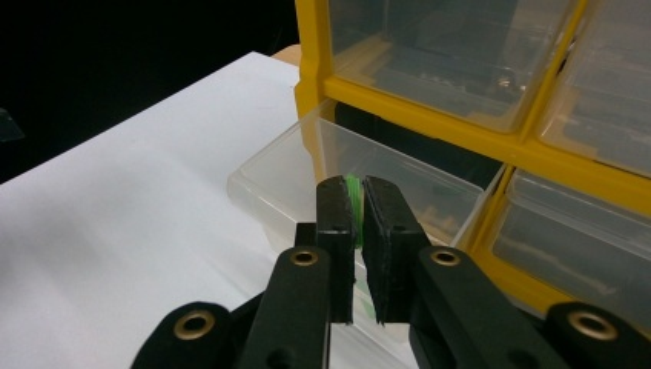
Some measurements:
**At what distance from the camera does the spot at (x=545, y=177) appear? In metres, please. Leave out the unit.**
0.154

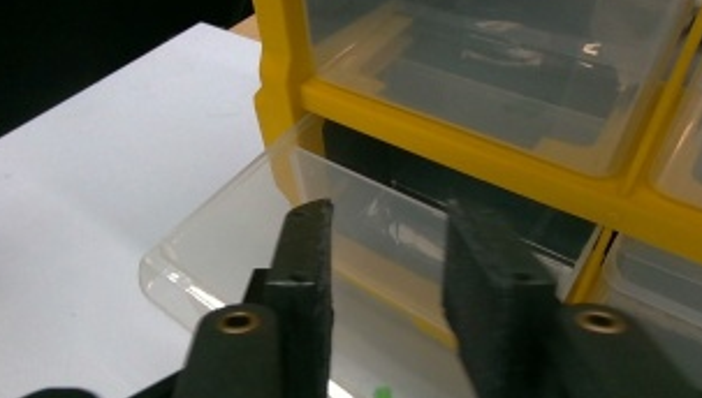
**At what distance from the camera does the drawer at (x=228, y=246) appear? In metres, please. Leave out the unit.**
0.179

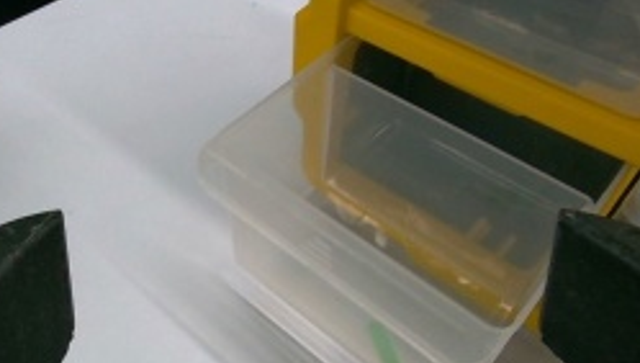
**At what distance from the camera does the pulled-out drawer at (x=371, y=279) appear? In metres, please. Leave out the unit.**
0.165

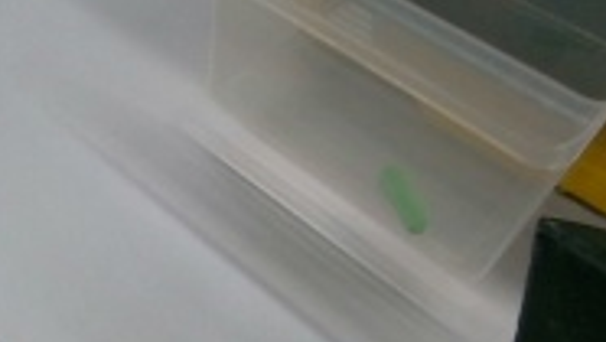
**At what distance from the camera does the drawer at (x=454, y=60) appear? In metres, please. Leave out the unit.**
0.171

